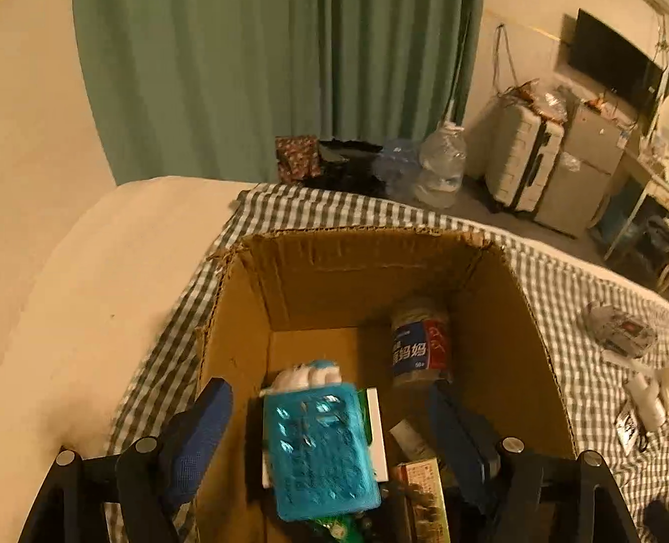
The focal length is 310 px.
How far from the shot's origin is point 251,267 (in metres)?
0.24

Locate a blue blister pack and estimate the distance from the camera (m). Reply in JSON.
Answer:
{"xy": [321, 455], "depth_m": 0.177}

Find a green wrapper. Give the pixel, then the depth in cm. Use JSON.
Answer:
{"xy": [346, 535], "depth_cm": 15.7}

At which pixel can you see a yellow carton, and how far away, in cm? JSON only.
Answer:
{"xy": [428, 515], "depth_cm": 15.7}

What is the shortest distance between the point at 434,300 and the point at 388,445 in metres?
0.15

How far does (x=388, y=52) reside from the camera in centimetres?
150.5

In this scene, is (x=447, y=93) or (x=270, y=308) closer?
(x=270, y=308)

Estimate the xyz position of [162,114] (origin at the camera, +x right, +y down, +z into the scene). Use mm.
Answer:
(-448, -431, 650)

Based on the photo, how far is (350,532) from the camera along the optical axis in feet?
0.52

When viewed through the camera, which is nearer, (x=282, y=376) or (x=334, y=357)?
(x=282, y=376)

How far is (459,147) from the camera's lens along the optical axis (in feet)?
4.35

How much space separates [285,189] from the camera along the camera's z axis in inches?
19.27

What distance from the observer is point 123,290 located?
368 millimetres

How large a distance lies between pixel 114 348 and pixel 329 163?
5.220 feet

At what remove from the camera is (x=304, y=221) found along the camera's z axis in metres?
0.45

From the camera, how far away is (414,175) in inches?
57.96

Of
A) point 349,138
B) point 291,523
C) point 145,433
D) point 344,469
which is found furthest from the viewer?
point 349,138

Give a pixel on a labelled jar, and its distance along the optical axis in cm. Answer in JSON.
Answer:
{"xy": [421, 345], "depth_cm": 26.4}

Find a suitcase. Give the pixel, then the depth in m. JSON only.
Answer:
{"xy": [522, 160], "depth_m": 1.314}

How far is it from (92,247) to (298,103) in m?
1.52

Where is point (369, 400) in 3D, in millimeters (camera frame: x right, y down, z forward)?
(27, 98, 219)

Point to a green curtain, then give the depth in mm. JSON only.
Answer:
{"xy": [266, 60], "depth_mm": 1010}

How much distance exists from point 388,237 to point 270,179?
1.24m
